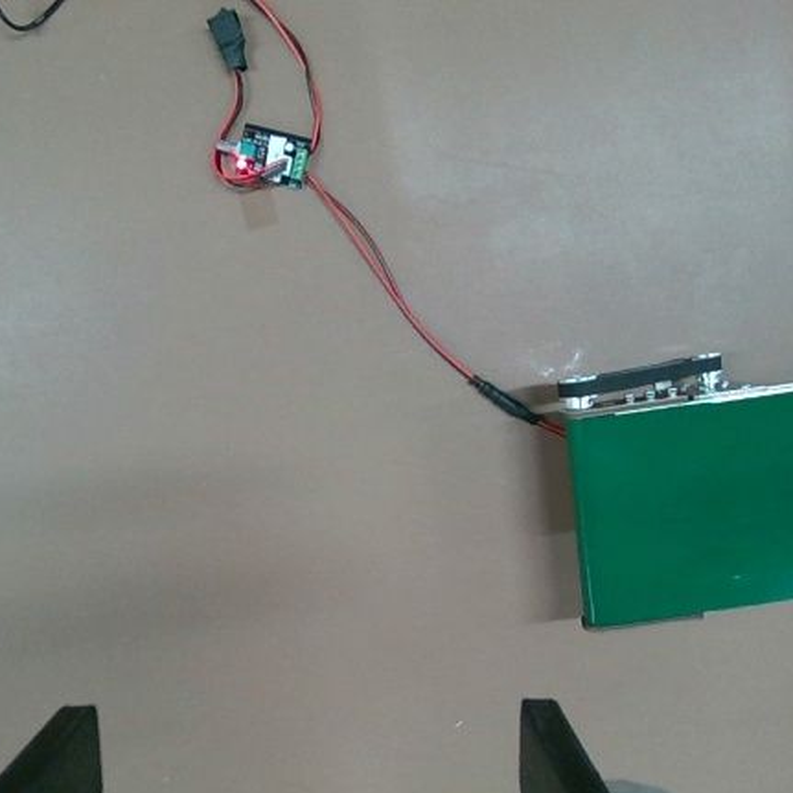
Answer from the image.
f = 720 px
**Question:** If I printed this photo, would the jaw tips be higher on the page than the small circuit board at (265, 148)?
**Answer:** No.

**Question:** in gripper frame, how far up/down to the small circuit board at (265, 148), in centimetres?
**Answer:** 24.6 centimetres up.

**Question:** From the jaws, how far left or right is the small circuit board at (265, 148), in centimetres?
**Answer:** 5.7 centimetres left.

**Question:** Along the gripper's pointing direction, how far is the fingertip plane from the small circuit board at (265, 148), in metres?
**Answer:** 0.366 metres.

